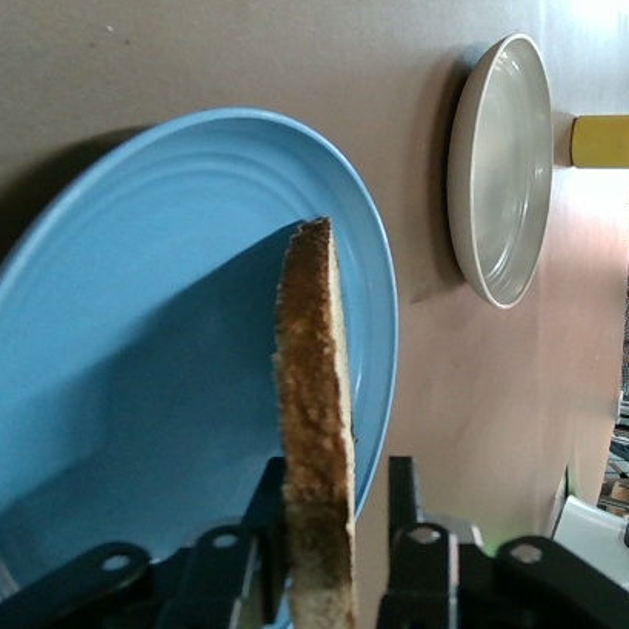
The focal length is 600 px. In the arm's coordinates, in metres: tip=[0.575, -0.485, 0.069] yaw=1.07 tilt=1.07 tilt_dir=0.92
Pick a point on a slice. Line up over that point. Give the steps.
Slice: at (309, 359)
Going straight down, the gripper lands at: (163, 433)
Offset right in the picture ≈ -0.023 m (as if seen from straight overhead; perspective puts the point's pixel right of the landing spot)
Offset up in the picture ≈ 0.049 m
Picture right, in the arm's axes = (cos(yaw), sin(yaw)) = (cos(1.07), sin(1.07)) = (0.480, 0.877)
Picture up, in the arm's axes = (-sin(yaw), cos(yaw)) = (-0.877, 0.480)
Move = offset right * picture right + offset up * picture up = -0.023 * (0.480, 0.877) + 0.049 * (-0.877, 0.480) = (-0.054, 0.003) m
Target = tip + move = (0.575, -0.485) + (-0.054, 0.003) = (0.521, -0.482) m
Length of the move = sqrt((-0.054)^2 + 0.003^2) = 0.054 m
Lined up to begin with (within 0.02 m)? 0.054 >= 0.02, so no
